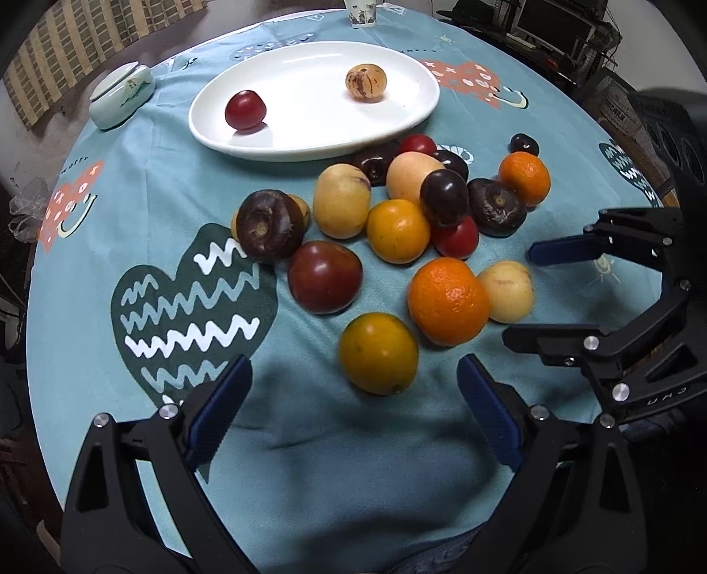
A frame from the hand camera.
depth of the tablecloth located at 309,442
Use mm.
The camera is 124 millimeters from the tablecloth located at 309,442.
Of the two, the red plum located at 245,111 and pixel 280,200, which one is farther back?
The red plum located at 245,111, it's more distant.
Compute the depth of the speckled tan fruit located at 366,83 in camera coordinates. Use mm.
Around 208 millimeters.
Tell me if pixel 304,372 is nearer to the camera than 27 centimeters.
Yes.
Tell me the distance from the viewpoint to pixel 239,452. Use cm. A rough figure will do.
It's about 12 centimeters away.
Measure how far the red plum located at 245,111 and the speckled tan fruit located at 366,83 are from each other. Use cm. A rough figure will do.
It comes to 11 centimeters.
